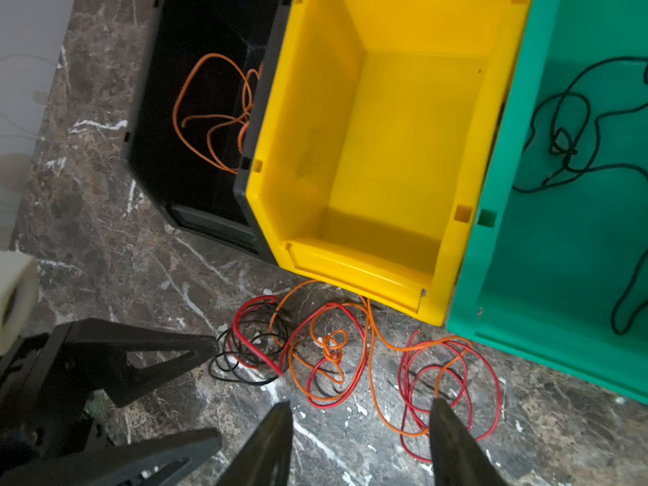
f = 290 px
In a per-half count of items, which half's total, left or right, does the green bin seen at x=558, y=243 add to?
right

To centre the green bin seen at x=558, y=243, which direction would be productive to pan, left or right?
right

Which half of the photo could be discarded by mistake without losing the part of the black bin seen at x=197, y=194, left or right?
right

